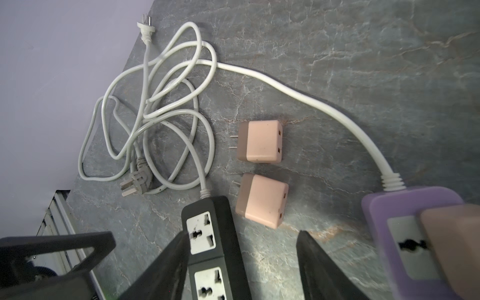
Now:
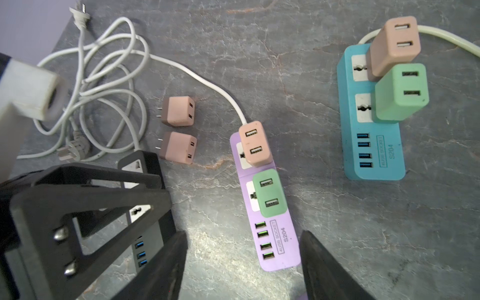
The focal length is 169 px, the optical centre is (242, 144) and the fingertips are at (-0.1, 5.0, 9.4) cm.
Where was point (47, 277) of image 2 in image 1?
out of view
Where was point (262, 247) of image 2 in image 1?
out of view
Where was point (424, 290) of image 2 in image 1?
out of view
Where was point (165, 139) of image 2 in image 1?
[245, 186]
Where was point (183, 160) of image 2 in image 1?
[273, 225]
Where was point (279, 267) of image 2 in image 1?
out of view
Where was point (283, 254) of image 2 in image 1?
out of view
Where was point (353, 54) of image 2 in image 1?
out of view
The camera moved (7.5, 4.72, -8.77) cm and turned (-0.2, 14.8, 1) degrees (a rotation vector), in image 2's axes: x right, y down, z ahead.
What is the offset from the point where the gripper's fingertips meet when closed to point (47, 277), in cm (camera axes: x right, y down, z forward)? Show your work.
Match in image 1: out of view, so can't triangulate
Estimated depth ≈ 9.1 cm
Right of the camera ≈ -10.5 cm
Down from the camera ≈ 6.7 cm
From the fingertips = (right, down, depth) - fingertips = (-10.5, 6.7, 9.1) - (-0.1, 5.0, 9.4) = (-10.4, 1.7, -0.3) cm
Between the fingers? no
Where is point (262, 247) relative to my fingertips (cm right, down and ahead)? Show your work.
Match in image 1: out of view, so can't triangulate
Estimated depth ≈ 19.5 cm
Right of the camera ≈ 2.4 cm
Down from the camera ≈ 11.2 cm
From the fingertips = (right, down, depth) - fingertips = (2.4, 11.2, 19.5) - (-0.1, 5.0, 9.4) = (2.5, 6.2, 10.1) cm
Between the fingers? no
